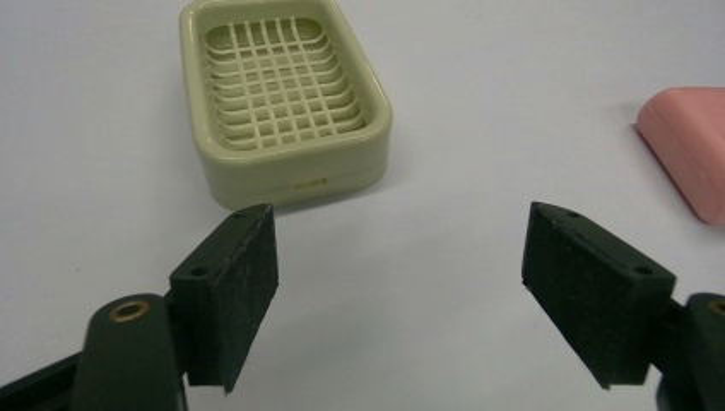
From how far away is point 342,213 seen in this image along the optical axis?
17.2cm

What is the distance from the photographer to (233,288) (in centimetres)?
7.2

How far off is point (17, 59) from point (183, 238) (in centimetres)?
16.1

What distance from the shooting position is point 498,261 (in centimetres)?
16.5

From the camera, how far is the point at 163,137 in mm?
187

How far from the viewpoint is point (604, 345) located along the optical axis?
7.1 centimetres

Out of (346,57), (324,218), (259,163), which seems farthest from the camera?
(346,57)

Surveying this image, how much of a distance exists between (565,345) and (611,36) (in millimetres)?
241

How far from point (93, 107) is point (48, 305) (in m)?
0.108

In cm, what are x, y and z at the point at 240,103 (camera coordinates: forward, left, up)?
(18.4, 6.1, 5.1)

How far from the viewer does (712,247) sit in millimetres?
178

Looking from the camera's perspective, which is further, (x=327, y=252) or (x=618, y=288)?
(x=327, y=252)

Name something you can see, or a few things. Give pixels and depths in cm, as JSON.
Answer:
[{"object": "soap dish", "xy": [286, 95], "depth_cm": 18.9}, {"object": "soap bar", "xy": [689, 149], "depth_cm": 18.6}]

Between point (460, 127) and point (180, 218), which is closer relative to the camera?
point (180, 218)

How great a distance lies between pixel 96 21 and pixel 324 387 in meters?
0.259

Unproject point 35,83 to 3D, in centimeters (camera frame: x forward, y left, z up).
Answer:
(20.0, 17.8, 6.6)

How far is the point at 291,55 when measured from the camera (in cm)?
20.6

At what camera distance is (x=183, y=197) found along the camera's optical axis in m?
0.169
